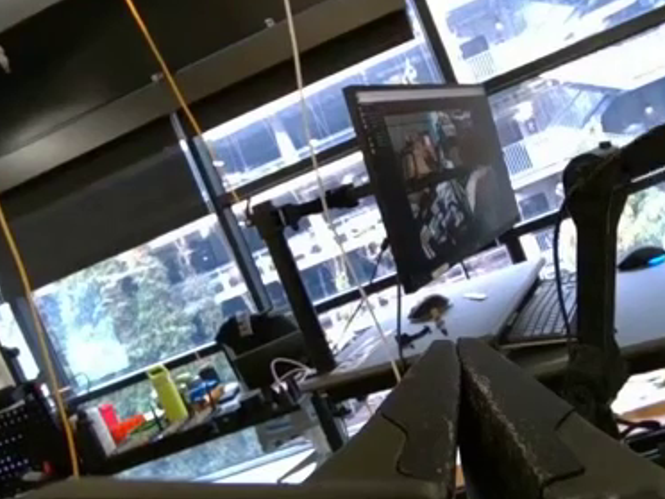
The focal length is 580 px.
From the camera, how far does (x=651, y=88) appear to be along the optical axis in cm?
329.7

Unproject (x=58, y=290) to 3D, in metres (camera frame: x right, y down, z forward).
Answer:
(-1.709, 0.261, 3.829)

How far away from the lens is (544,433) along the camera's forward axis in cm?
6.6

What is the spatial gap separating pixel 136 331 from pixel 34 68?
1729 mm

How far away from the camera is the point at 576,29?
3356 millimetres

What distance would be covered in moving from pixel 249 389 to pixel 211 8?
2365 mm

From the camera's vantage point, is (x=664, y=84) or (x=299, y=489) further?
(x=664, y=84)

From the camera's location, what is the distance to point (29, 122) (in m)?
3.78

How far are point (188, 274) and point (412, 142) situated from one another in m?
2.77

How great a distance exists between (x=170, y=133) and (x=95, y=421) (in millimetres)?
1951

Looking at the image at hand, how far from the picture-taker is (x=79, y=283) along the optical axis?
380.4 cm

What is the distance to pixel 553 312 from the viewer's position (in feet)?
3.75

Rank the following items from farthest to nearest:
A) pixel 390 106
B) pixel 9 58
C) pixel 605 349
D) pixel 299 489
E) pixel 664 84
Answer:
pixel 9 58, pixel 664 84, pixel 390 106, pixel 605 349, pixel 299 489

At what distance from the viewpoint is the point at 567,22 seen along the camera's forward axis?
132.39 inches

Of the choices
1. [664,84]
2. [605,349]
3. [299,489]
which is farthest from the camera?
[664,84]

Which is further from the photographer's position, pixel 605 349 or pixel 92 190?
pixel 92 190

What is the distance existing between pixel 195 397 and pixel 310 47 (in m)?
2.10

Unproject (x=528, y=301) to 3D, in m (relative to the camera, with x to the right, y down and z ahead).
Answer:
(0.458, 0.121, 1.308)

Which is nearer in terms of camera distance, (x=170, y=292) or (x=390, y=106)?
(x=390, y=106)

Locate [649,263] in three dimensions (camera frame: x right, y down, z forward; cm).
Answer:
(77.5, 3.4, 133.3)

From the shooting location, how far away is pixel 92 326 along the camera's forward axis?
379.5 cm

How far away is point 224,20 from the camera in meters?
3.55

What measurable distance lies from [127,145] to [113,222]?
0.48 m
